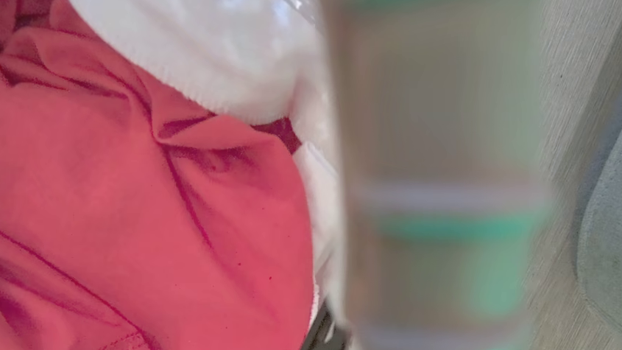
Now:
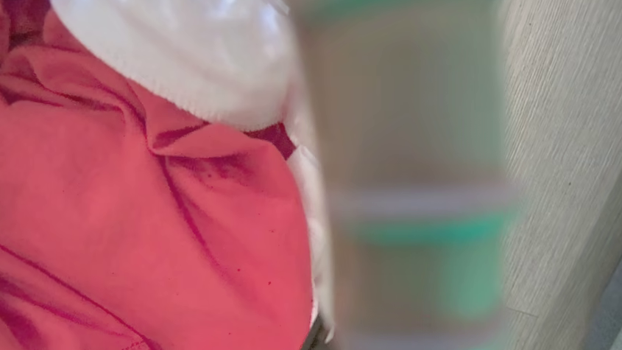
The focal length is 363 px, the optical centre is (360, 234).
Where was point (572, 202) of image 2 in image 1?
[563, 92]
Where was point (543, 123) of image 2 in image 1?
[541, 22]
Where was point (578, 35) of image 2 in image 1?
out of view
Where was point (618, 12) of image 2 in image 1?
out of view
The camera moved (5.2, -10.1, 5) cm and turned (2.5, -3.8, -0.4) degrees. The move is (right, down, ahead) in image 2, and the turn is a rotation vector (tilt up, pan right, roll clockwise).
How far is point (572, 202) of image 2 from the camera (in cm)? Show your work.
Match in image 1: (563, 92)
Lens distortion: small
Corrected for the turn = (563, 92) rotated by (-2.5, 3.8, 0.4) degrees = (593, 106)
Disparity in y = 106 - 202 = -96 px
Pixels from centre = 106 - 234 = -128 px
Depth = (focal length * move down - pixels from centre * move ahead) / disparity = (363 * (-10.1) - (-128) * 5) / (-96) = (-3666.3 - (-640)) / (-96) = -3026.3 / (-96) = 31.5 cm
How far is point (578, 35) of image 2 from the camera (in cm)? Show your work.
Match in image 1: out of view, so can't triangulate
Estimated depth ~ 28.2 cm
